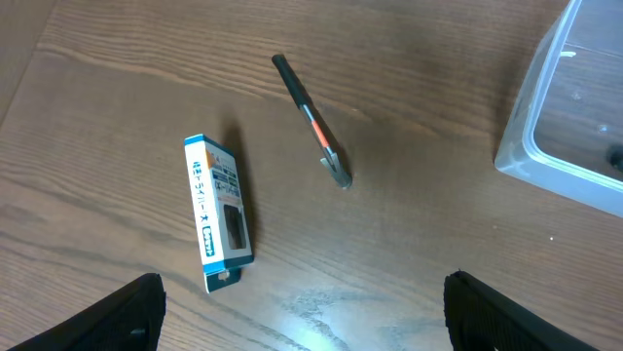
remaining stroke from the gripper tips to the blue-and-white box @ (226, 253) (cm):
16.0
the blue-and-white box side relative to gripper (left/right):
left
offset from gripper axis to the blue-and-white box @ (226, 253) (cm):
8.0 left, then 12.0 down
